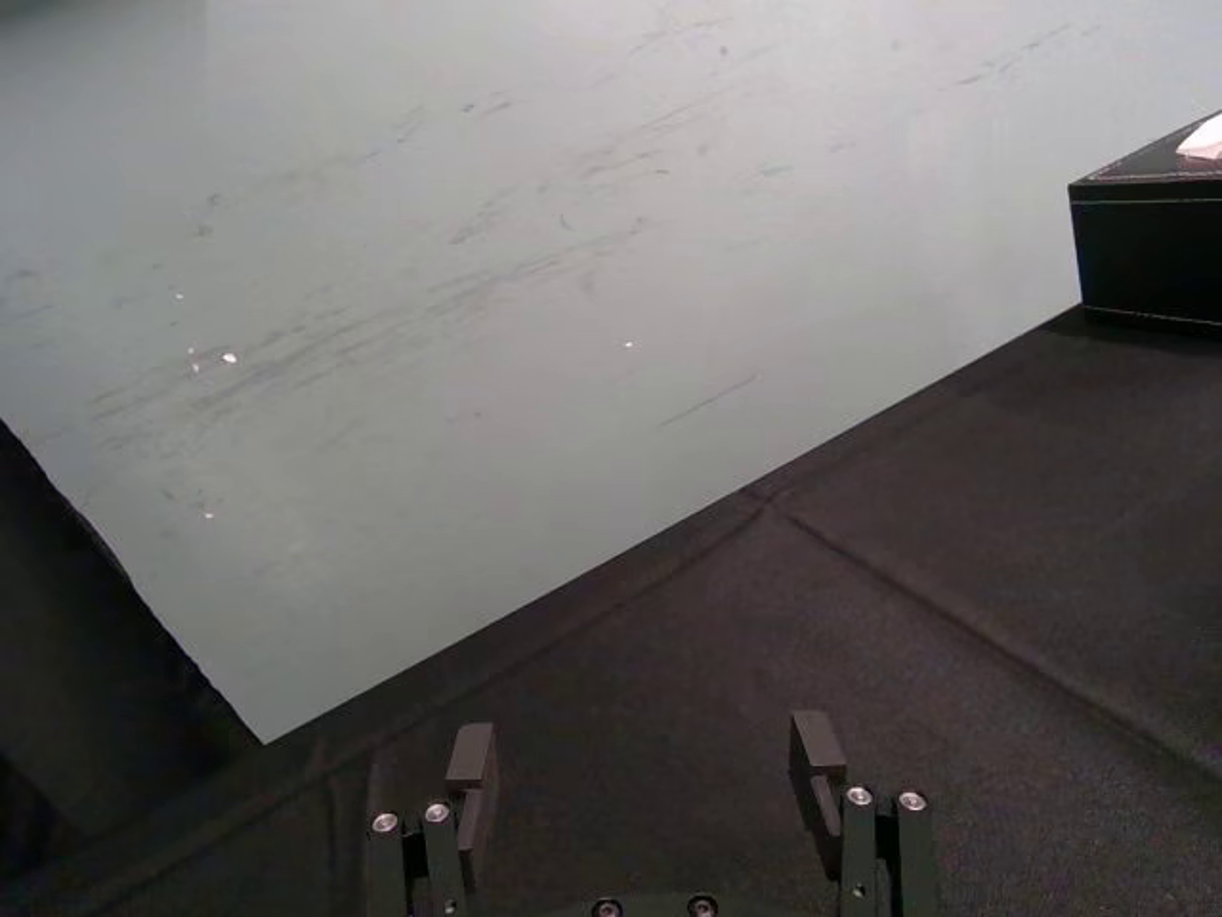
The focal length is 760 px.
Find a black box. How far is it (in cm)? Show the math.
Position in the image: (1154, 239)
Edge pixels: (1144, 146), (1144, 319)
Apparent span = 319 − 146 = 173 px
Physical span ≈ 11.3 cm
Distance = focal length × physical span / apparent span = 760 × 11.3 / 173 = 49.6 cm
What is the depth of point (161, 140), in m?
0.578
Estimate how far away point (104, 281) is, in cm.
59.1
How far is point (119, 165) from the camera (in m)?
0.576
